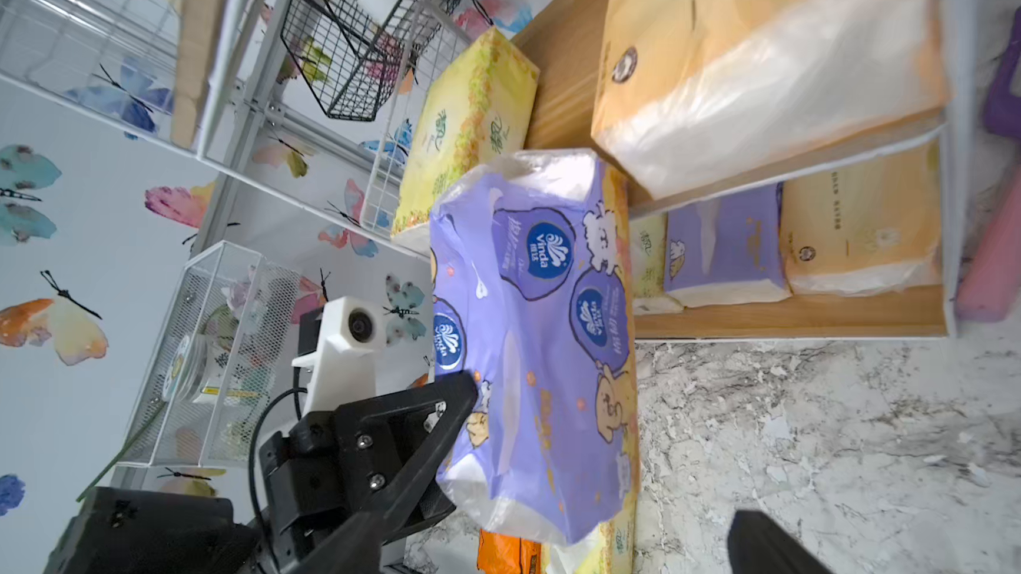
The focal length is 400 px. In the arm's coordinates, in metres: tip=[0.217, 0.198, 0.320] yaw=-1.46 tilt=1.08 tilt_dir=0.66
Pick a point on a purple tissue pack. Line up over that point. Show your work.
Purple tissue pack: at (536, 342)
Going straight down, the gripper lands at: (835, 507)
Offset right in the image: about -0.033 m
Offset up in the image: about 0.061 m
Image right, in the arm's axes = (cos(yaw), sin(yaw)) = (cos(-1.46), sin(-1.46)) = (0.111, -0.994)
Image up, in the arm's axes = (-sin(yaw), cos(yaw)) = (0.994, 0.111)
Move = offset right * image right + offset up * image up = -0.033 * (0.111, -0.994) + 0.061 * (0.994, 0.111) = (0.057, 0.040) m
Goal = tip + move = (0.217, 0.198) + (0.057, 0.040) = (0.274, 0.238) m
Distance to move = sqrt(0.057^2 + 0.040^2) = 0.070 m
Lined up before moving (within 0.02 m)? 0.070 >= 0.02, so no
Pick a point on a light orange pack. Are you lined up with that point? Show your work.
Light orange pack: at (858, 238)
Going straight down, the gripper lands at: (835, 507)
Offset right in the image: about 0.064 m
Offset up in the image: about 0.169 m
Image right, in the arm's axes = (cos(yaw), sin(yaw)) = (cos(-1.46), sin(-1.46)) = (0.111, -0.994)
Image up, in the arm's axes = (-sin(yaw), cos(yaw)) = (0.994, 0.111)
Move = offset right * image right + offset up * image up = 0.064 * (0.111, -0.994) + 0.169 * (0.994, 0.111) = (0.175, -0.045) m
Goal = tip + move = (0.217, 0.198) + (0.175, -0.045) = (0.392, 0.153) m
Distance to move = sqrt(0.175^2 + (-0.045)^2) = 0.181 m
Lined up (within 0.02 m)? 0.181 >= 0.02, so no
